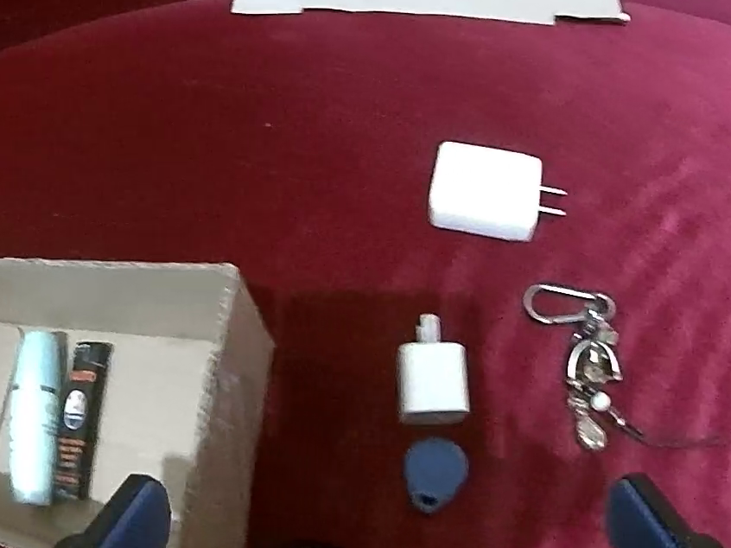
**To remove the keychain from the shot by discarding one half, left or right, which half goes?**
Right.

**Which thirds line would the keychain have to cross the centre of the frame to reach: left or right?**
Left.

**Looking at this photo, which side of the light blue bottle at [36, 417] holds the blue tag at [434, 474], right or left?**
Right.

**Would the light blue bottle at [36, 417] be on the right or left hand side of a person looking over the camera's shoulder?**
Left.

**For someone opposite the camera, to bring the black tube closer to the blue tag at [434, 474], should I say move it to your right or left?**
Left.

